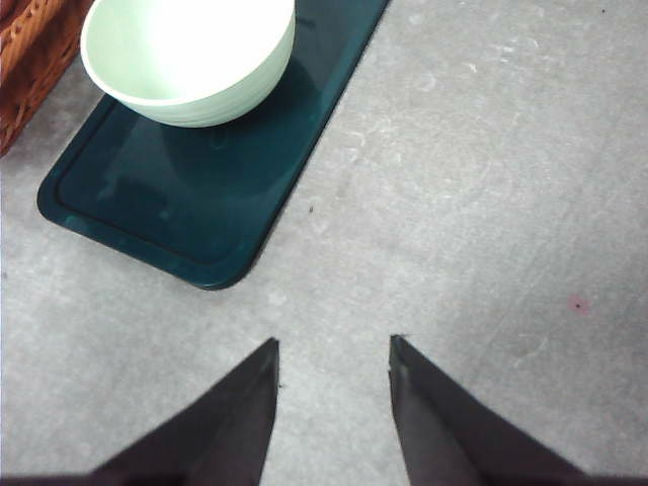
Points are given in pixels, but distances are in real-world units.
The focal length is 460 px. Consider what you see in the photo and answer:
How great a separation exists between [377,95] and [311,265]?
127 mm

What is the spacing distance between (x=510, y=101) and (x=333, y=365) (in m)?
0.20

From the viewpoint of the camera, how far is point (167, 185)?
303mm

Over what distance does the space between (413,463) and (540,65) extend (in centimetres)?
28.4

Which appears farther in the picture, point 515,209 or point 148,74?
point 148,74

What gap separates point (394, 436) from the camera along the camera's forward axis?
232 millimetres

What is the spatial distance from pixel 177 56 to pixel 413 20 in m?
0.17

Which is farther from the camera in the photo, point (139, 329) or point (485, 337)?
point (139, 329)

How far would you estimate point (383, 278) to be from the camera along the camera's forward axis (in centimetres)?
26.3

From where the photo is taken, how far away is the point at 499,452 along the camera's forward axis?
0.236ft

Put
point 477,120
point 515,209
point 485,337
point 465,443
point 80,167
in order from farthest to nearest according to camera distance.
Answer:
point 80,167 > point 477,120 > point 515,209 > point 485,337 > point 465,443

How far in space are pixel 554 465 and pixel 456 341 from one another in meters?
0.18

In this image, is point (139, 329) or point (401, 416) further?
point (139, 329)

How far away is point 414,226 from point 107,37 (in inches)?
8.82

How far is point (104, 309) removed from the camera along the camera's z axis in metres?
0.28

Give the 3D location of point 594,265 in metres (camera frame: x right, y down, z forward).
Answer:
(0.142, 0.013, 0.249)

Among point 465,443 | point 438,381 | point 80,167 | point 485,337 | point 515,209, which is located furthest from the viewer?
point 80,167

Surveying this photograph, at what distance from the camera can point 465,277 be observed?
0.26m

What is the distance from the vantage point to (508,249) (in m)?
0.26

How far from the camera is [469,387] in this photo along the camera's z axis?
0.24 metres

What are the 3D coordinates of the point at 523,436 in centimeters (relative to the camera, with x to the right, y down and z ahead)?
(3.2, 3.2, 7.6)

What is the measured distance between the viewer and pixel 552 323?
241mm

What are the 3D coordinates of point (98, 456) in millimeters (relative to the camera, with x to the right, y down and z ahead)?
(-127, 116, 249)
